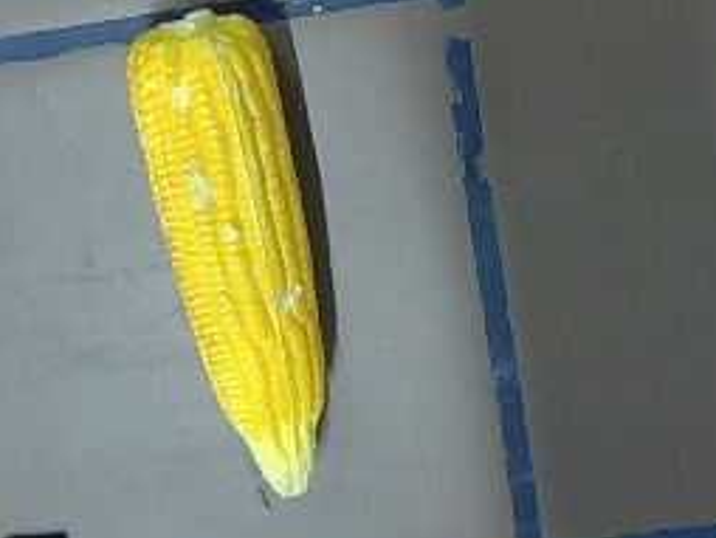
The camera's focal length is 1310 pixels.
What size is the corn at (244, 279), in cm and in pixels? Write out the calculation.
Physical span ≈ 18.5 cm
Edge pixels: (187, 17), (291, 493)
Span in the image = √((291 - 187)² + (493 - 17)²) = 487 px
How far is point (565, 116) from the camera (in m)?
0.490
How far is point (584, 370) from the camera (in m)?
0.512
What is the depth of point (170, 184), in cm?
45.5
